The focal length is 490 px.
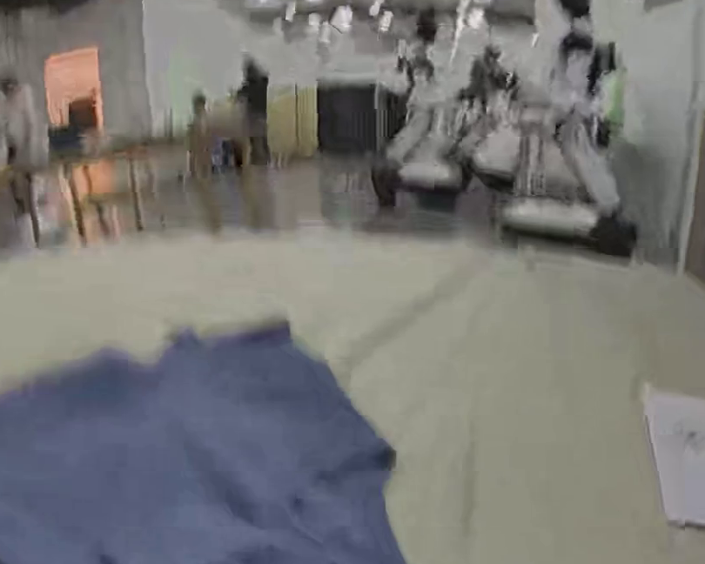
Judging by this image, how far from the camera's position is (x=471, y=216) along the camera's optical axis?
391.4cm

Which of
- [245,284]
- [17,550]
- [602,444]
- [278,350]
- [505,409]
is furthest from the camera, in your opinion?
[245,284]

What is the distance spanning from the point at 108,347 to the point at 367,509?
0.52m

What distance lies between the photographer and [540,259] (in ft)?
3.52

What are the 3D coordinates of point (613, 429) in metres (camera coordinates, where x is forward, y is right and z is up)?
(0.454, 0.275, -0.141)

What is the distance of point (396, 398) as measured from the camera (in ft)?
1.73

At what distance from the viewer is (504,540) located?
1.078 feet

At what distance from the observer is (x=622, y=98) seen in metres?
3.07

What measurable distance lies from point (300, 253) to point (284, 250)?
5.9 cm

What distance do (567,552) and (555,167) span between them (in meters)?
4.65

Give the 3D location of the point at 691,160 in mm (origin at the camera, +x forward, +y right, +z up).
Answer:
(2683, 2118, 912)

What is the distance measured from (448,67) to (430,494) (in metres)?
3.91

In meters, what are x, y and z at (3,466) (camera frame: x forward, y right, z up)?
(0.409, -0.370, -0.169)

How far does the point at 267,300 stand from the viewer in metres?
0.83

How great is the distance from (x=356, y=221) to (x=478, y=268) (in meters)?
2.88

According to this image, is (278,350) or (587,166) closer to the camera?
(278,350)

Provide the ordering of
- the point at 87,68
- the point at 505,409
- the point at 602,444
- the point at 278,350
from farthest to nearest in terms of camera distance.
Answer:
1. the point at 87,68
2. the point at 278,350
3. the point at 505,409
4. the point at 602,444

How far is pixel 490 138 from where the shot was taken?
485.2 centimetres

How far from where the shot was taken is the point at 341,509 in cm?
35.2

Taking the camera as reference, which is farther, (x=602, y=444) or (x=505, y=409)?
(x=505, y=409)

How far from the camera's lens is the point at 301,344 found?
0.66 m

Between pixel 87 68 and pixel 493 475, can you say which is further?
pixel 87 68

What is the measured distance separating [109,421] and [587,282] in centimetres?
86.2
